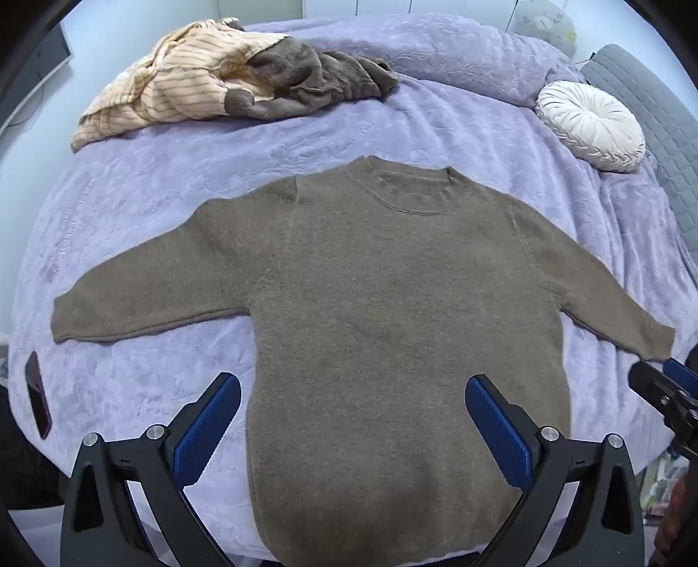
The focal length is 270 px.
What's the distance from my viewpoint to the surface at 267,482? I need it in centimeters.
about 20.2cm
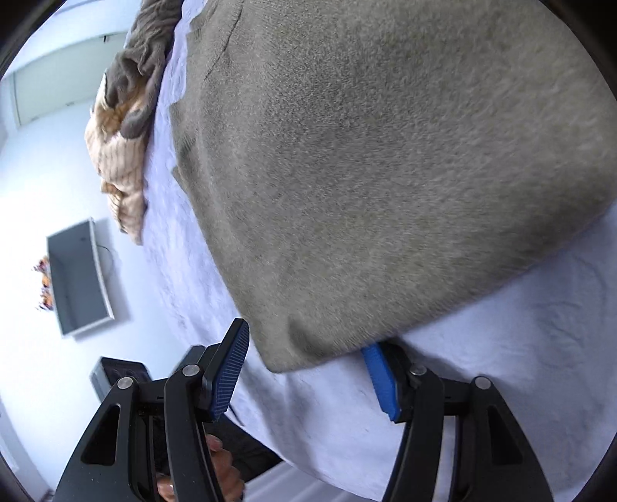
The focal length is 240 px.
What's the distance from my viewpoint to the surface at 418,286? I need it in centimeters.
about 7.1cm
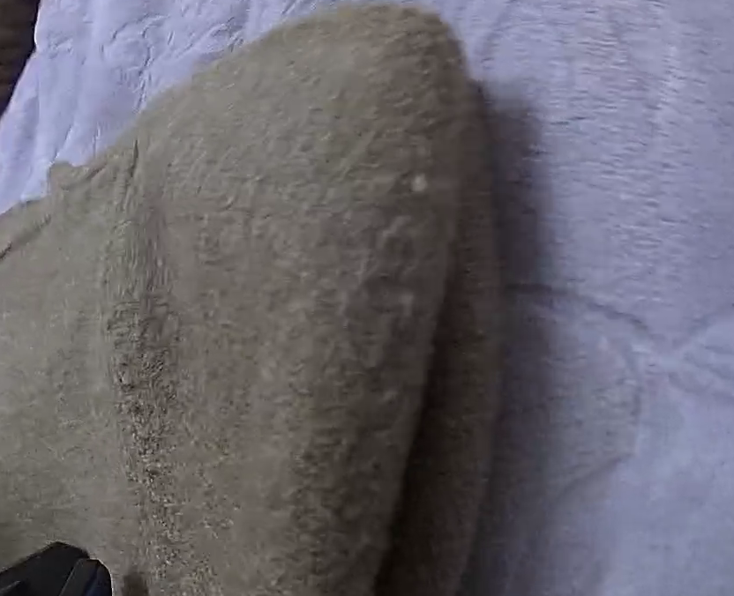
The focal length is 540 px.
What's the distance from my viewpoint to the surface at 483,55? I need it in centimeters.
about 9.1cm
